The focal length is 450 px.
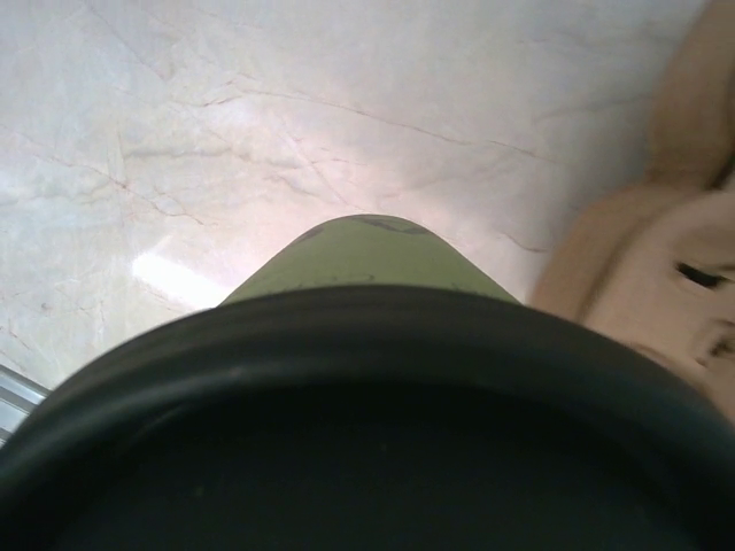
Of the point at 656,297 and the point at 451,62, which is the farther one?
the point at 451,62

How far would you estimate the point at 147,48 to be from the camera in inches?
9.90

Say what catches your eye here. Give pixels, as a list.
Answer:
- coffee cup (368, 258)

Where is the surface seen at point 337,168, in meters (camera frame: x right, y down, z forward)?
(-0.014, -0.062, 0.257)

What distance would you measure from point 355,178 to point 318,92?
0.168 ft

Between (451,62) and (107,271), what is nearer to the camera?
(451,62)

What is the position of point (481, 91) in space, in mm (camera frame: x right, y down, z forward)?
(65, -100, 243)

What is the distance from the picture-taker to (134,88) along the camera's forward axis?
0.256m

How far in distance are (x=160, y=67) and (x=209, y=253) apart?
10.8 centimetres

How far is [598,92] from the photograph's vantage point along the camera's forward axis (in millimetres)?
238

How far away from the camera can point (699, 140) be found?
0.169 meters

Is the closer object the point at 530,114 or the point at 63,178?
the point at 530,114

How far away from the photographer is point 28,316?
0.290m

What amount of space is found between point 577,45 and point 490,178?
8.0cm

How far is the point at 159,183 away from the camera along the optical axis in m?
0.266

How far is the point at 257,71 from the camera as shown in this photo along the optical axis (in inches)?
9.82

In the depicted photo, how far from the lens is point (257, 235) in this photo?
0.268 metres

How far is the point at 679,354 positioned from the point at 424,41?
0.649ft
